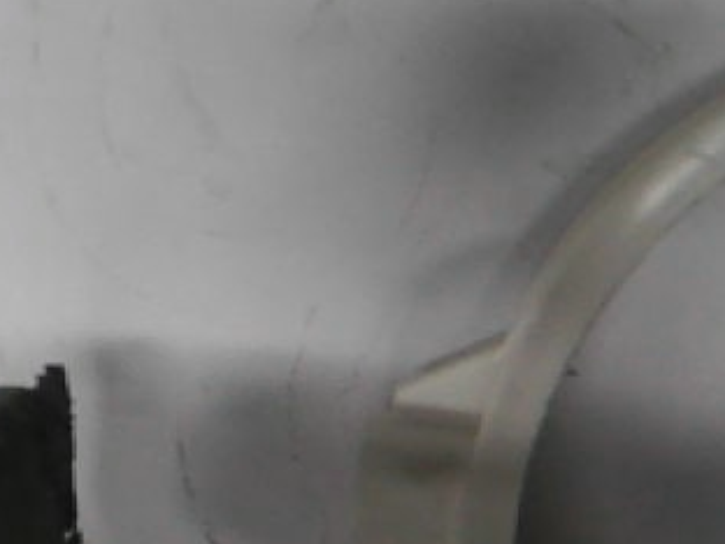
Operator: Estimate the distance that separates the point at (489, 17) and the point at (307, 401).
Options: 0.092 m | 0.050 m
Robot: 0.050 m
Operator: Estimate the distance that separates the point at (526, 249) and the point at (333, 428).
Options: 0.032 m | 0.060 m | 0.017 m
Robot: 0.032 m
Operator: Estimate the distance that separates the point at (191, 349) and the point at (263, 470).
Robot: 0.017 m.
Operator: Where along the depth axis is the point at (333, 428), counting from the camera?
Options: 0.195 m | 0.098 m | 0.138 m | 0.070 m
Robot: 0.138 m
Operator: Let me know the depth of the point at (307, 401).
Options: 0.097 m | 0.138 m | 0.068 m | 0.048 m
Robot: 0.138 m
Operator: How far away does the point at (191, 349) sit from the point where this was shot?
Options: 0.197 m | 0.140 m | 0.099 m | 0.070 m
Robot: 0.140 m
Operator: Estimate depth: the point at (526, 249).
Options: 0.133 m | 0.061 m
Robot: 0.133 m
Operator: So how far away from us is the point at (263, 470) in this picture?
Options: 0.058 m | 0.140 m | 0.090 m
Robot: 0.140 m
